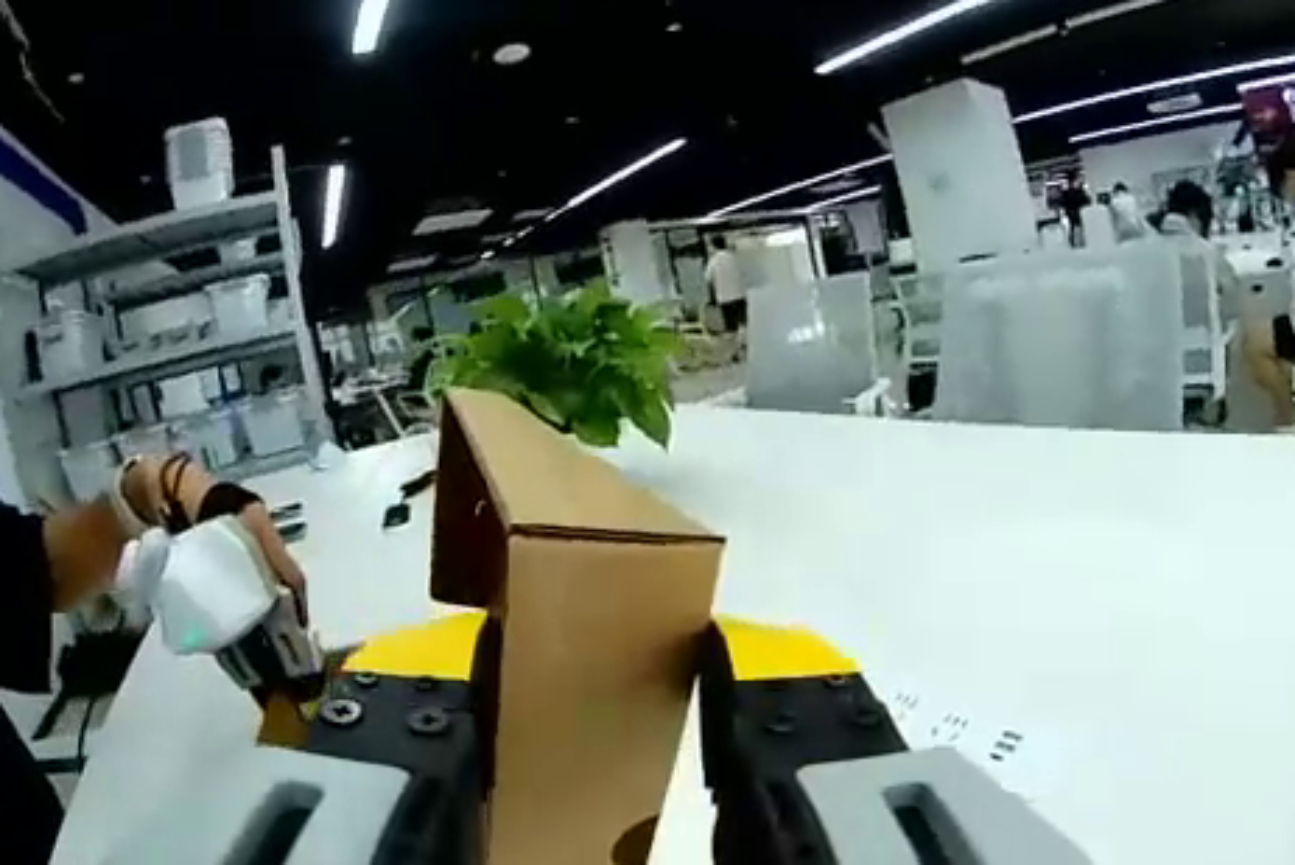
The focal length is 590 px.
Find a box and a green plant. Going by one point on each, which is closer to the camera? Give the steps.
Box: at (597, 575), depth ≈ 9.9 cm
Green plant: at (583, 356), depth ≈ 76.4 cm
Comparison: 9.9 < 76.4
Closer to the camera: box
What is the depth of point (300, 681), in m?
0.330
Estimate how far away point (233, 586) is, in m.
0.286
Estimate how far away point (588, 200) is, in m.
5.293
